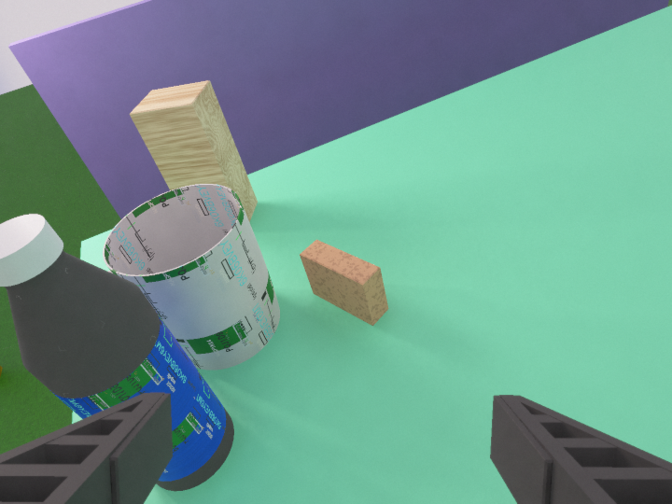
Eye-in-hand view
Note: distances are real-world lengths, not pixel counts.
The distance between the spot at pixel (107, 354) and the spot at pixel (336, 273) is 165 millimeters.
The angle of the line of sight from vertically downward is 49 degrees.
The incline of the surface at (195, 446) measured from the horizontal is 90 degrees.
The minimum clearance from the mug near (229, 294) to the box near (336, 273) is 26 millimeters.
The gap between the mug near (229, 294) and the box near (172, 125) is 75 millimeters.
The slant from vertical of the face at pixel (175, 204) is 0 degrees.
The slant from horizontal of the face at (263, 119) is 90 degrees.
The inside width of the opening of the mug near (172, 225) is 93 millimeters.
